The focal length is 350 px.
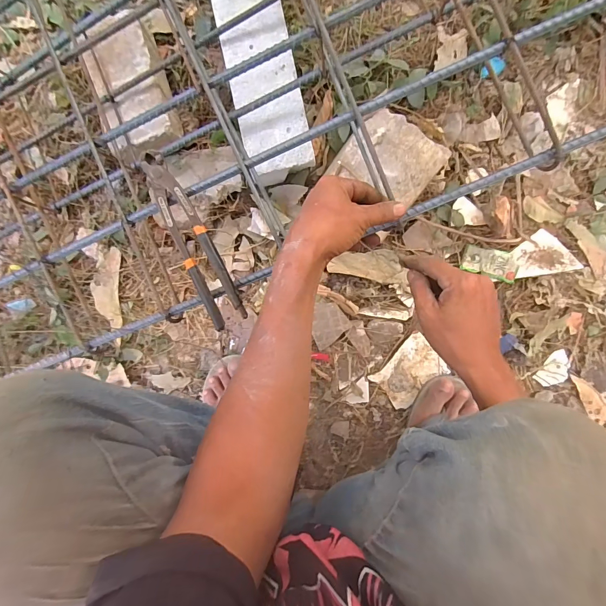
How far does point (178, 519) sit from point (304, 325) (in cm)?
17.8

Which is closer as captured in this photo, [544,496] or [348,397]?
[544,496]

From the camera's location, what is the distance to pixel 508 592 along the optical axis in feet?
0.503

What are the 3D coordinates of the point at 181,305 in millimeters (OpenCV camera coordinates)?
(-152, 4, 432)

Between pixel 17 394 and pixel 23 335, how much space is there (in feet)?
1.555

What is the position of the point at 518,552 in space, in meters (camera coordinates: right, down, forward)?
(0.094, 0.109, 0.151)

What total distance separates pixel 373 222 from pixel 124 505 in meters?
0.319

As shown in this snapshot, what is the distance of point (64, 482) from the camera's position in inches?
8.42

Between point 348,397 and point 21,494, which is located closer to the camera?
point 21,494

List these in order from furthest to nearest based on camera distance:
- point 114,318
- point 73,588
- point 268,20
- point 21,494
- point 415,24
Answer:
point 114,318 > point 268,20 > point 415,24 > point 73,588 > point 21,494

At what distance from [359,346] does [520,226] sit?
310mm

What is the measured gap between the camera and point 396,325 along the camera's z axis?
567mm

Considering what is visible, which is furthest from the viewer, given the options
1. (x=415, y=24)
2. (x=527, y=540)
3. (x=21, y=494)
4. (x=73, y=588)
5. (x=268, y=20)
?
(x=268, y=20)

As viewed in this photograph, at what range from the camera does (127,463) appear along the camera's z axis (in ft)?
0.816

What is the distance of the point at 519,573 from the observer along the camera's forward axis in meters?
0.150

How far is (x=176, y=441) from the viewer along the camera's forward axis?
0.309 meters

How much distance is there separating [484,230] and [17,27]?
88.2cm

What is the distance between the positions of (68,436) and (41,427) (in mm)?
16

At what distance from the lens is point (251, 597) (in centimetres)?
21.9

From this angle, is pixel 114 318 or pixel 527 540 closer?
pixel 527 540

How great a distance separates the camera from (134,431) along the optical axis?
0.882 ft

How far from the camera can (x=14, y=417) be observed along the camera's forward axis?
21.0cm

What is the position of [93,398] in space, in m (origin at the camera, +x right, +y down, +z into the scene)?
(-0.156, 0.071, 0.258)
